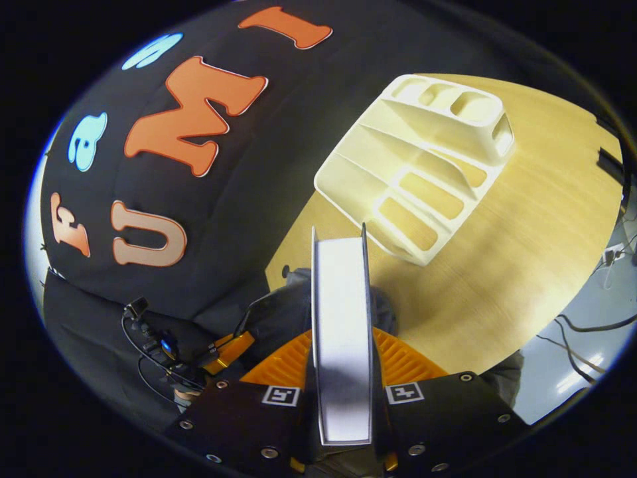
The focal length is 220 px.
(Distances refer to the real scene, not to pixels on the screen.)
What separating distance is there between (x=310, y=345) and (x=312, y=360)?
1.6 centimetres

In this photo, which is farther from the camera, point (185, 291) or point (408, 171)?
point (185, 291)

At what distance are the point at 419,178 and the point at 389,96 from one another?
0.214 meters

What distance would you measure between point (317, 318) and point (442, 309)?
0.309 meters

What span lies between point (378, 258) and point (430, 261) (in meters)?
0.130

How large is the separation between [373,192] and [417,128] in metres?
0.198

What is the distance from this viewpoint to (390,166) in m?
0.430

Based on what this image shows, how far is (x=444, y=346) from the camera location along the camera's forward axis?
0.284 m

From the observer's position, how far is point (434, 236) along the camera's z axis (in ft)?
1.199

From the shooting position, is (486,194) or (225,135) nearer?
(486,194)

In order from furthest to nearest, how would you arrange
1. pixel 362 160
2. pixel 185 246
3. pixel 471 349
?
1. pixel 185 246
2. pixel 362 160
3. pixel 471 349

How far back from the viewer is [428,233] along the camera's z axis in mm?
377

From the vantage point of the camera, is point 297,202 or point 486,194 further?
point 297,202

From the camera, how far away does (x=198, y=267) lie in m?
0.697

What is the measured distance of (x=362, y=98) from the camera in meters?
0.521

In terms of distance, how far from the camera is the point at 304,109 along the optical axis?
49.9cm

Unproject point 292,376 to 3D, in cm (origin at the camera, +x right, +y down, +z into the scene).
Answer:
(-1.4, 7.6, 8.3)

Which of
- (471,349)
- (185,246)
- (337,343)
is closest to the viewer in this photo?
(337,343)

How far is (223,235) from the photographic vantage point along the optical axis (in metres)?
0.703

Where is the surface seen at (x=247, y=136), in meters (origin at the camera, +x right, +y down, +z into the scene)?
(-0.201, -0.320, 0.499)

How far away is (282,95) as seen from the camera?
1.446ft

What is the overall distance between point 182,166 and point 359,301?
604 millimetres

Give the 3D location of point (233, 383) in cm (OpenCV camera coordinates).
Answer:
(-3.8, 6.9, 6.5)
